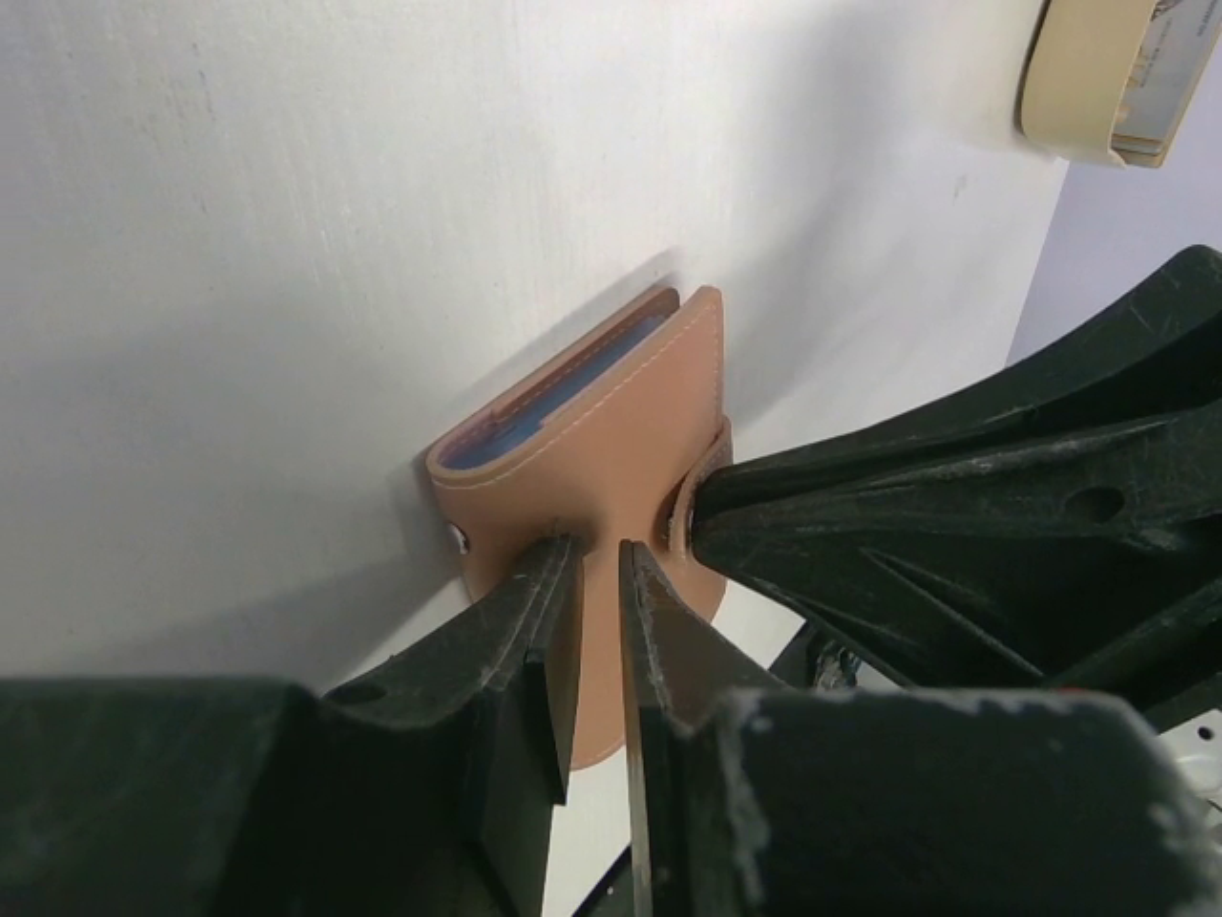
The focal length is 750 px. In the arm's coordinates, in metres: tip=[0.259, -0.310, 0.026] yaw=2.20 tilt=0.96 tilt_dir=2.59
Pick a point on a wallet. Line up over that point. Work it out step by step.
Wallet: at (596, 449)
Where the gripper would land: (580, 538)
Error right in the picture ≈ 0.005 m
Error up in the picture ≈ 0.020 m
Picture right, in the arm's axes = (cos(yaw), sin(yaw)) = (cos(2.20), sin(2.20)) = (-0.589, 0.808)
Picture up, in the arm's axes = (-sin(yaw), cos(yaw)) = (-0.808, -0.589)
Move = error right * picture right + error up * picture up = 0.005 * (-0.589, 0.808) + 0.020 * (-0.808, -0.589) = (-0.019, -0.008) m
Goal = tip + move = (0.259, -0.310) + (-0.019, -0.008) = (0.240, -0.318) m
Length of the move = sqrt((-0.019)^2 + (-0.008)^2) = 0.021 m
Lined up before moving (within 0.02 m)? 0.021 >= 0.02, so no
